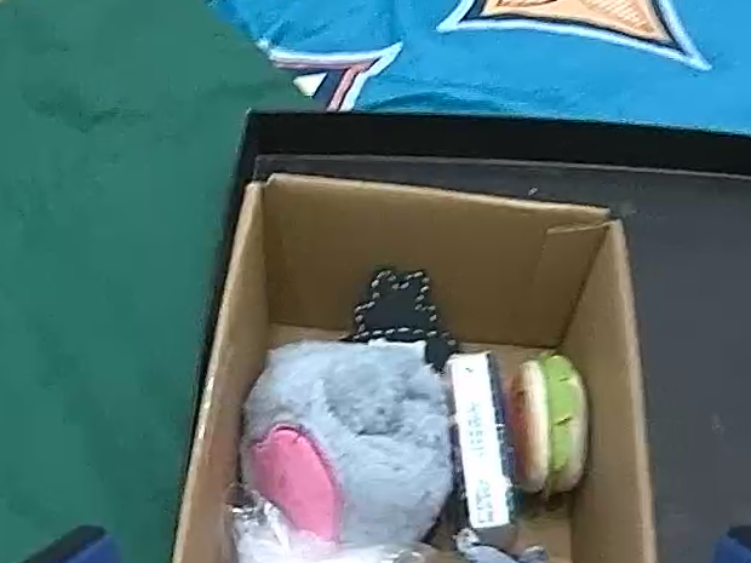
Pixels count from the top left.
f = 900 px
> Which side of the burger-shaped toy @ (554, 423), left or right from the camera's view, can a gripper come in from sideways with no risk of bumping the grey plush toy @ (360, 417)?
Right
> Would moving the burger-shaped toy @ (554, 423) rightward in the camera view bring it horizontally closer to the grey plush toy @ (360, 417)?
No
